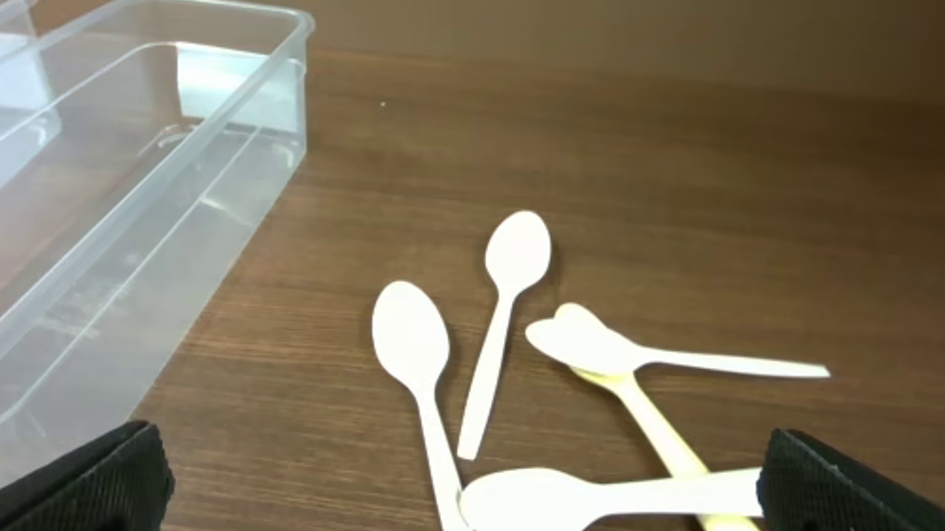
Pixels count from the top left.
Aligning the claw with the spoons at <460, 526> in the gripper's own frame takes 0.2 centimetres left and 13.6 centimetres down.
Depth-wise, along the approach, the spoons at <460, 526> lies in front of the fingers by 10.0 centimetres.
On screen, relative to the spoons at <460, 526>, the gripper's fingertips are higher.
